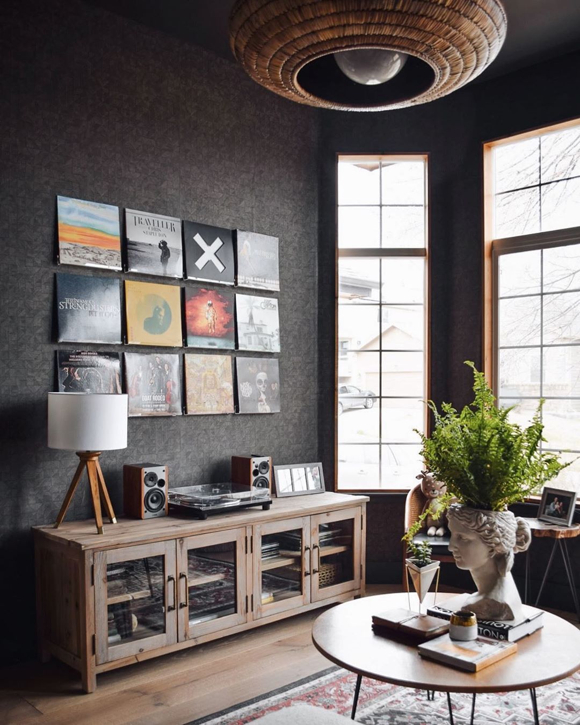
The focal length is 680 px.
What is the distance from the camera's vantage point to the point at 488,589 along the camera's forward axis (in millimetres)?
2465

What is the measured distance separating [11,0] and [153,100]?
0.88m

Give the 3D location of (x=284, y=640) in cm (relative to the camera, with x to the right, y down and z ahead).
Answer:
(-3, 150, 370)

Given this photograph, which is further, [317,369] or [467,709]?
[317,369]

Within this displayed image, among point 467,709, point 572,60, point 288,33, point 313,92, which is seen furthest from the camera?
point 572,60

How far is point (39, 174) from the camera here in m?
3.52

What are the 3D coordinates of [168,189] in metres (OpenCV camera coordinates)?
(-0.72, -1.03, 4.08)

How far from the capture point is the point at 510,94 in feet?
15.1

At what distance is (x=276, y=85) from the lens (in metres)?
2.14

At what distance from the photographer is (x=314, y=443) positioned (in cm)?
486

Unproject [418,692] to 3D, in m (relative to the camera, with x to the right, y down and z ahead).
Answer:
(0.57, 1.46, 3.03)

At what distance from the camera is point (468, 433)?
2.52 meters

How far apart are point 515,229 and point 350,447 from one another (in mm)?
1868

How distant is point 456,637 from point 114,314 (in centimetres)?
243

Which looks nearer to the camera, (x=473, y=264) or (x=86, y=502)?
(x=86, y=502)

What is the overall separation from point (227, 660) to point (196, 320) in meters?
1.91

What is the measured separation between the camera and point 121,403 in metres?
3.29

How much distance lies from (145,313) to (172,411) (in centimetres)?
59

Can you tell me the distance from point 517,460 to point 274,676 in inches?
63.5

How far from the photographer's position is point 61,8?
3609mm

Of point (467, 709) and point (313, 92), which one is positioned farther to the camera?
point (467, 709)

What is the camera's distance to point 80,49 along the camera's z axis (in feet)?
12.1

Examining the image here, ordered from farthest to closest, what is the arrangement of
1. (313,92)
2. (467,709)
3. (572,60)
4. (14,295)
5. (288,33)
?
(572,60) > (14,295) > (467,709) > (313,92) > (288,33)
